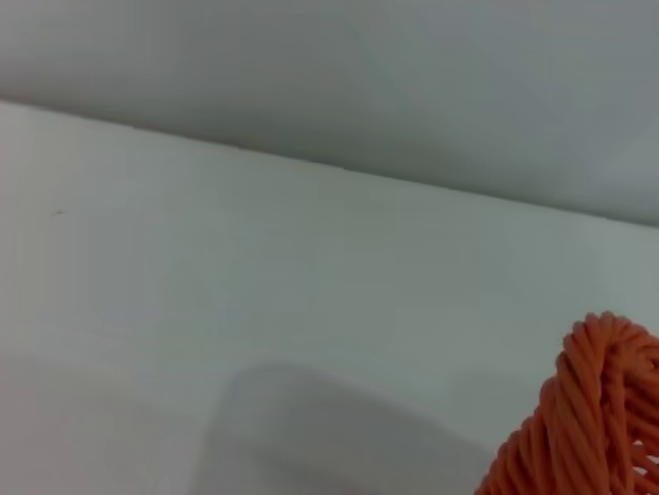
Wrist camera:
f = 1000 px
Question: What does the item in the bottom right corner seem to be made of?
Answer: It seems to be made of woven cord-like strands, possibly plastic or wicker.

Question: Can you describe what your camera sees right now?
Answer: Most of the view is a plain, pale surface that meets another pale surface along a slanted line near the top. Part of an orange-red woven object shows at the lower right, cut off by the edge of the image. A soft grey shadow falls across the bottom of the pale surface.

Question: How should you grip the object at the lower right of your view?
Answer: Close gently on its rim or a solid part of the weave, so the strands aren't crushed or snagged.

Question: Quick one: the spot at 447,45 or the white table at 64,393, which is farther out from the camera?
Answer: spot at 447,45

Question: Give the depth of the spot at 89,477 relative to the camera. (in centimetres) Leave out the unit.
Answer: 30.3

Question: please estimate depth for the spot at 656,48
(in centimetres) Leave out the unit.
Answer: 41.5

